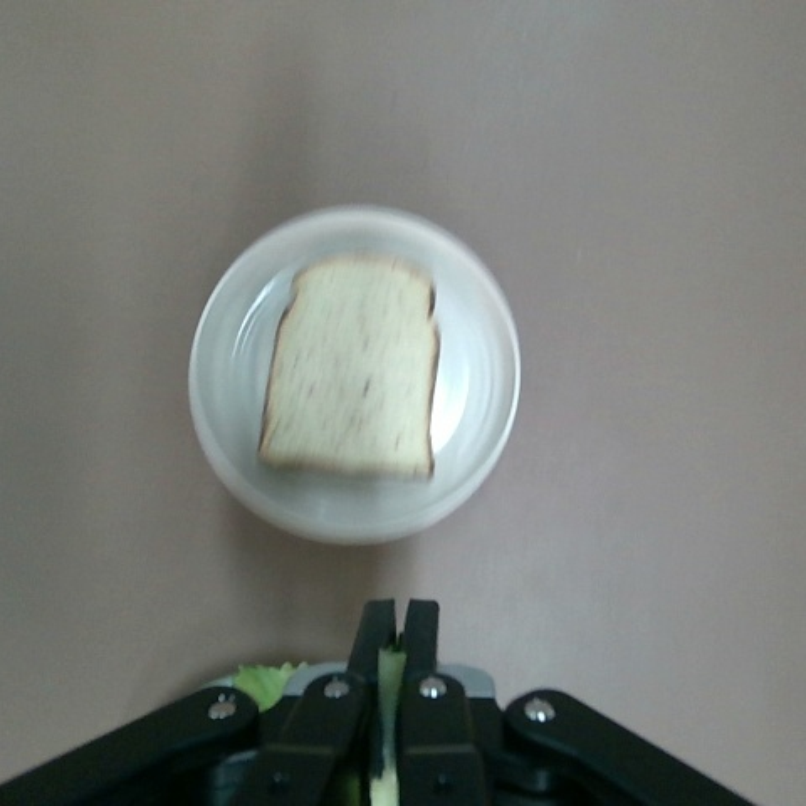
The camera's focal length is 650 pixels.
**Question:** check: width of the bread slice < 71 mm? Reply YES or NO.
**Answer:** NO

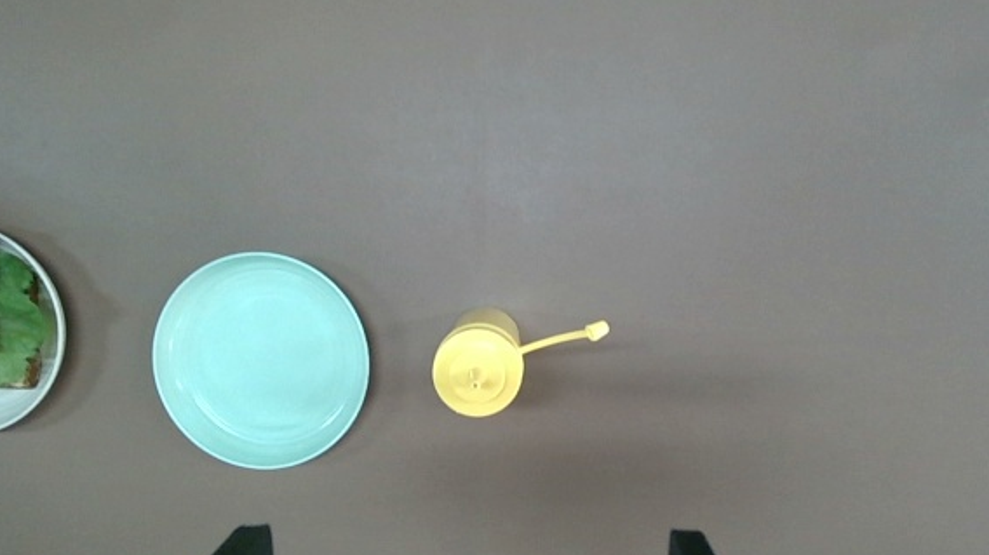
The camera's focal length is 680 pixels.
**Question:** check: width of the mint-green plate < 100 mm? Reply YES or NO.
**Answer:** NO

